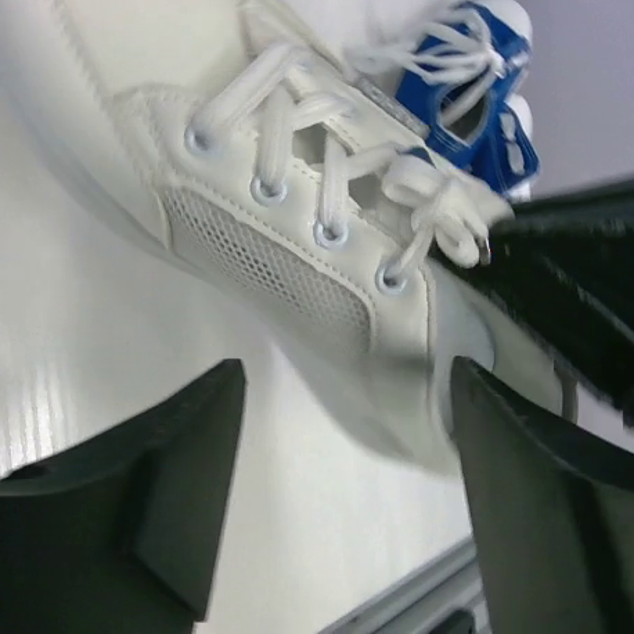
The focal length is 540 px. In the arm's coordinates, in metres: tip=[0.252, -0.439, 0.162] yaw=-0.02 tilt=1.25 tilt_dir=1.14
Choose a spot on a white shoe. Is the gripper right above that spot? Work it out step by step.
White shoe: pixel (176, 94)
Spot straight below the gripper: (108, 383)
Offset right in the picture ≈ -0.049 m (measured parallel to the ground, though from here the point appears right of the landing spot)
Offset up in the picture ≈ 0.067 m
Picture right, in the arm's axes = (cos(yaw), sin(yaw)) = (cos(-0.02), sin(-0.02)) = (1.000, -0.020)
Picture up, in the arm's axes = (-sin(yaw), cos(yaw)) = (0.020, 1.000)
Move = offset right * picture right + offset up * picture up = -0.049 * (1.000, -0.020) + 0.067 * (0.020, 1.000) = (-0.048, 0.068) m
Goal = tip + move = (0.252, -0.439) + (-0.048, 0.068) = (0.204, -0.371) m
Length of the move = sqrt((-0.048)^2 + 0.068^2) = 0.083 m
Lined up (within 0.02 m)? 0.083 >= 0.02, so no
